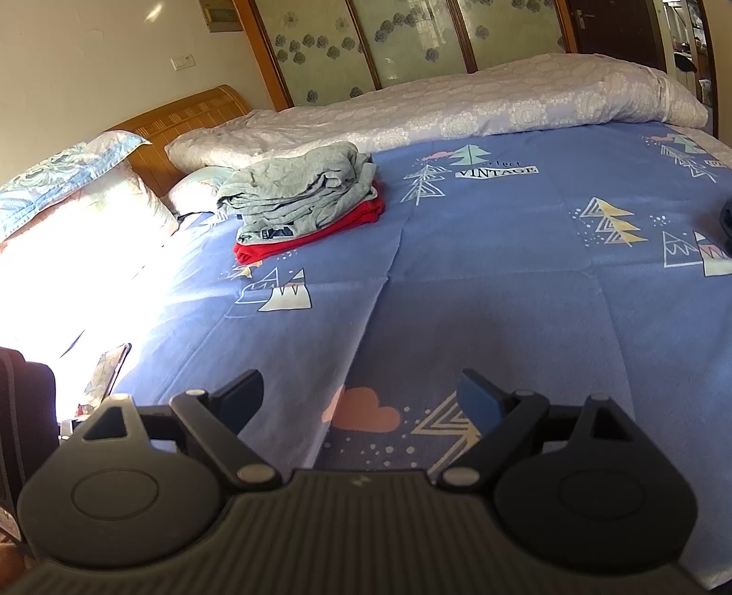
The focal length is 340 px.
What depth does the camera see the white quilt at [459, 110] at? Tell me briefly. The depth is 31.8 inches.
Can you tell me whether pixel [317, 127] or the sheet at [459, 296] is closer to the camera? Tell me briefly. The closer one is the sheet at [459, 296].
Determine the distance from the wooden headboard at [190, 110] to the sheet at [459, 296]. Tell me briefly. My estimate is 65.6 inches.
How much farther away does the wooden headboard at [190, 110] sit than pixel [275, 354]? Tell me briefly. 39.0 inches farther.
